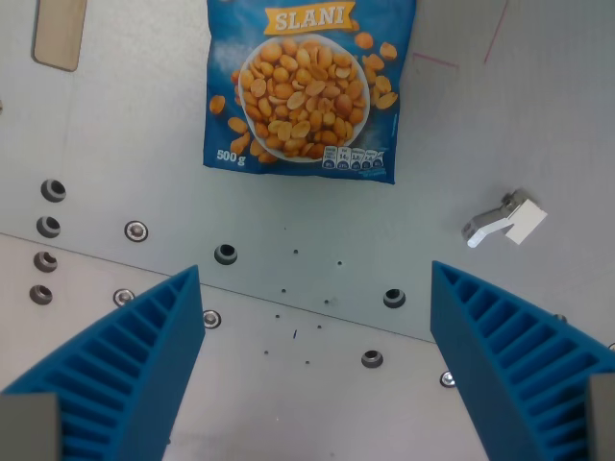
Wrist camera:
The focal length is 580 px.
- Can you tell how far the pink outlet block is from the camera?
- I can't answer that: there isn't a pink outlet block in the photo.
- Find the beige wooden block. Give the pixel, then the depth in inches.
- 59,34, 15.7 inches
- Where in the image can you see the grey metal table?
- 316,318
